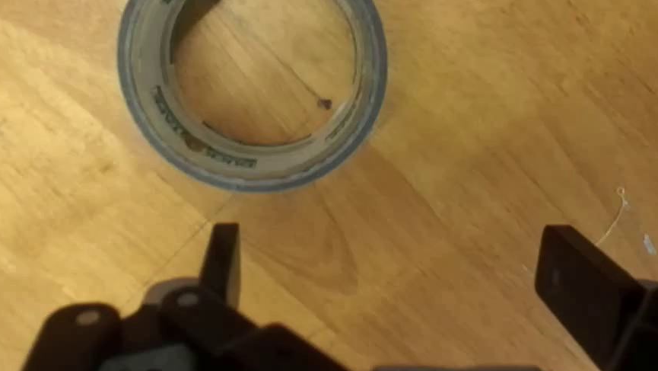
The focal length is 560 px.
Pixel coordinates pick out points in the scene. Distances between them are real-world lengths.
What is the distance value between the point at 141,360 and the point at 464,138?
17.4 cm

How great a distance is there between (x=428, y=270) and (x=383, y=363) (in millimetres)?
52

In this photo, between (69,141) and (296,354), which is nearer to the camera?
(296,354)

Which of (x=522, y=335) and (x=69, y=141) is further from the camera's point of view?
(x=522, y=335)

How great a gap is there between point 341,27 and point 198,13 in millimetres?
59

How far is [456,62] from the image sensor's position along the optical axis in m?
0.23

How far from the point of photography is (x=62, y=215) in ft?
0.82

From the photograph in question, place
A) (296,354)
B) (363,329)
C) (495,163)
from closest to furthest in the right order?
(296,354), (495,163), (363,329)

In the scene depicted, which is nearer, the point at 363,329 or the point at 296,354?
the point at 296,354

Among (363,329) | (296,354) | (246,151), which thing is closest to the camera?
(296,354)

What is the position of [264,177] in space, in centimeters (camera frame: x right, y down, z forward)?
(-2.3, -0.3, 19.9)

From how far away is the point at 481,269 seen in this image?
0.859ft

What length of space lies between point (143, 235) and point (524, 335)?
0.18 meters

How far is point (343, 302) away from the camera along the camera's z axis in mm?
265

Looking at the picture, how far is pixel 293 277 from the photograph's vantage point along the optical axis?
26.1cm

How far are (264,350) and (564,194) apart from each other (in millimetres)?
197

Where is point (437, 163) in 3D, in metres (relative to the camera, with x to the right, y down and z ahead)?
(0.047, -0.010, 0.247)

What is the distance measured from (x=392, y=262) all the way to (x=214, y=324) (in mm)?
162

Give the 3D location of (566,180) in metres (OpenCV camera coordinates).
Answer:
(0.102, -0.002, 0.250)

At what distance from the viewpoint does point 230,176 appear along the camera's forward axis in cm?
19.7

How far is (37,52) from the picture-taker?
0.23 m

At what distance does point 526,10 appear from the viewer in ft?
0.75

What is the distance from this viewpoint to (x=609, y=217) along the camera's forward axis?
0.839ft
